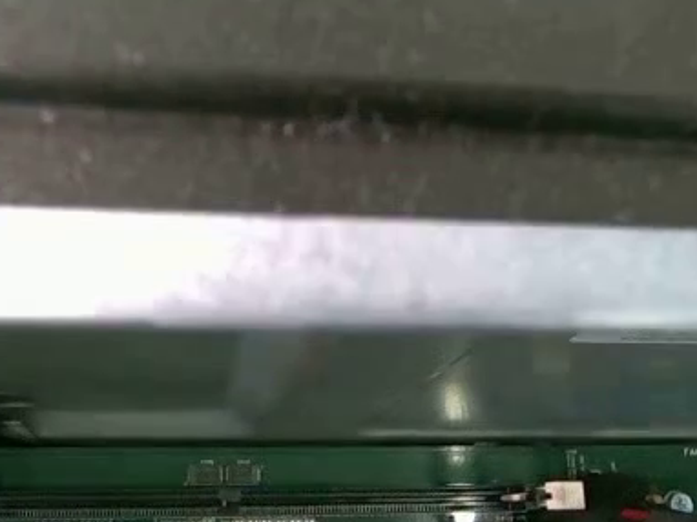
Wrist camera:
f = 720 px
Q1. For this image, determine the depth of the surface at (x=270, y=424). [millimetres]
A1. That's 160 millimetres.

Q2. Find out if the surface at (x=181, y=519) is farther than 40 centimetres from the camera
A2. No

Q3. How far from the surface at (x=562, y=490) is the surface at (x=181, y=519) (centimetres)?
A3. Best guess: 9.0 centimetres.

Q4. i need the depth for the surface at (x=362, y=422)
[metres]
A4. It's 0.160 metres away.

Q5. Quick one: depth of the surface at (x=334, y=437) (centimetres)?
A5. It's about 17.5 centimetres away.

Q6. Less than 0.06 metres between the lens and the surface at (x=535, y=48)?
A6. Yes

